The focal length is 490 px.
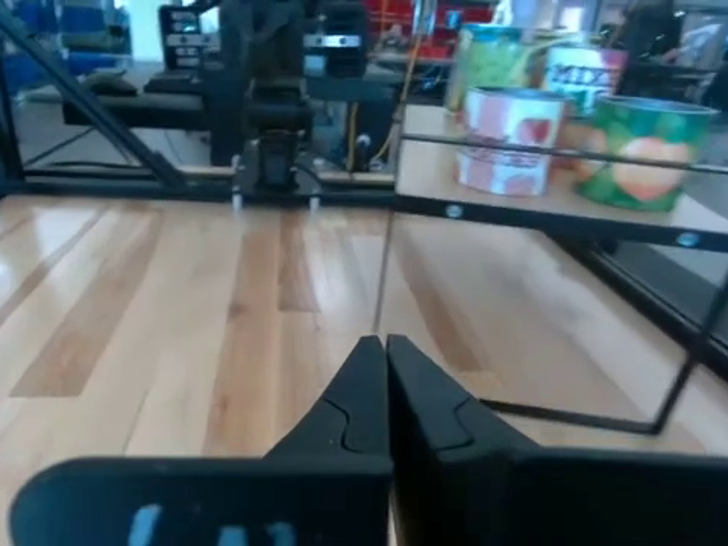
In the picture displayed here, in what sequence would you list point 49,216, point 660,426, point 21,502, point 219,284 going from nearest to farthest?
point 21,502 < point 660,426 < point 219,284 < point 49,216

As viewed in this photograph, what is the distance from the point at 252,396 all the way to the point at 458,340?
18.7cm

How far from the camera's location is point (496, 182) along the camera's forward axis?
306 millimetres

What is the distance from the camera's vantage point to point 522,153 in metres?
0.30

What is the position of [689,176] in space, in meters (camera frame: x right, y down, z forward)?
(0.193, -0.057, 0.304)

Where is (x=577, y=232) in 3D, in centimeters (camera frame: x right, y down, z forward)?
(12.2, -2.3, 28.9)

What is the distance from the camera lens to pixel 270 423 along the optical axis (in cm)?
31.3

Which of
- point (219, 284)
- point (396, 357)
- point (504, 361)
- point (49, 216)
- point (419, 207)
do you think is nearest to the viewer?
point (396, 357)

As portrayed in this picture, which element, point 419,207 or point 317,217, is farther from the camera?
point 317,217

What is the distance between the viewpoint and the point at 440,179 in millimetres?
327

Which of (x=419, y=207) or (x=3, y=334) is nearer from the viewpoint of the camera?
(x=419, y=207)

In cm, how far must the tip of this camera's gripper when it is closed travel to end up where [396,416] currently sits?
2.7

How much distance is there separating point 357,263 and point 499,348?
0.19m

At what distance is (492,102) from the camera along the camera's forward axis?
0.29 m

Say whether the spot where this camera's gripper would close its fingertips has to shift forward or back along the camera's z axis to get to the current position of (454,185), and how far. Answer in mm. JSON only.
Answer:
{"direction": "forward", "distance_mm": 209}

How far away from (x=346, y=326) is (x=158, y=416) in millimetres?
176

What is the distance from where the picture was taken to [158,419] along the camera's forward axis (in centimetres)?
30.3

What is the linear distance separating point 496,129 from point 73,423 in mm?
316

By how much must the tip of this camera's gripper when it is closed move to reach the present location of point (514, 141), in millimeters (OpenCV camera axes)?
(86, -96, 183)

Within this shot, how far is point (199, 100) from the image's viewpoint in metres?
1.05

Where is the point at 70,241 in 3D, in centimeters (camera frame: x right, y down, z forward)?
(-32.9, -3.5, 52.0)

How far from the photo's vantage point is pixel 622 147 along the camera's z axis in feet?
0.97

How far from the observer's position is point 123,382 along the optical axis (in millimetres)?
329

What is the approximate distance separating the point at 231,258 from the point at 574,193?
34.4 cm

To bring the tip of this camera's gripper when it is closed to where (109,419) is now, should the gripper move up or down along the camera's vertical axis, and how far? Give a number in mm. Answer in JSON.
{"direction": "down", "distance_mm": 75}

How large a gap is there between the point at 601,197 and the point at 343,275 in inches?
10.51
